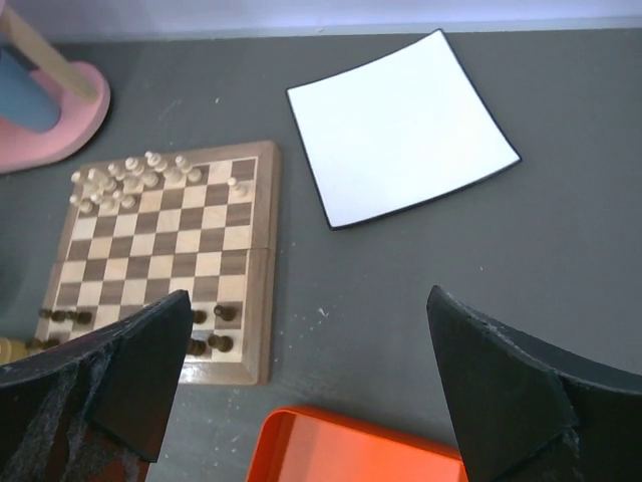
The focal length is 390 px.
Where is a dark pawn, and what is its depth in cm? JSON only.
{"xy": [222, 343], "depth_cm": 38.9}
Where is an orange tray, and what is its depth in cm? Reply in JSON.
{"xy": [308, 444], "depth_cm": 37.8}
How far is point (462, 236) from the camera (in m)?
0.42
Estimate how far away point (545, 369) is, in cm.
7.8
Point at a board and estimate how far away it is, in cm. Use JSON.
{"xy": [202, 236], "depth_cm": 45.9}
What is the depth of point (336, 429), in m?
0.38
